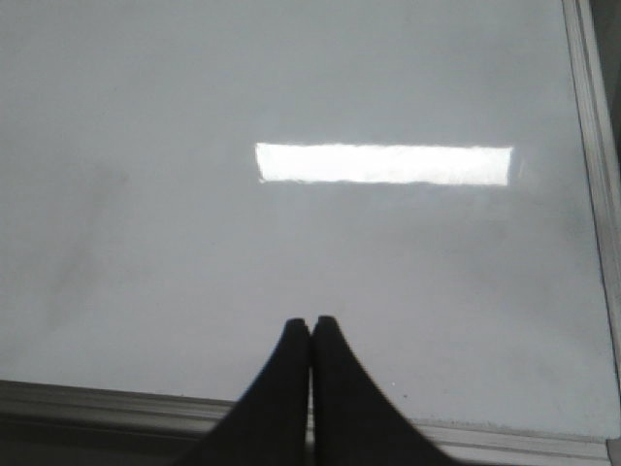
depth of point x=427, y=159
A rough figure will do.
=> ~13 inches
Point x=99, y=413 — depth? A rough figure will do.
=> ~11 inches
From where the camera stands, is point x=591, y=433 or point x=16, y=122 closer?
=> point x=591, y=433
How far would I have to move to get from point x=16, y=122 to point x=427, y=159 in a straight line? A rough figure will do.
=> ~12 inches
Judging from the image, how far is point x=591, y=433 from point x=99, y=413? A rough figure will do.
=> ~11 inches
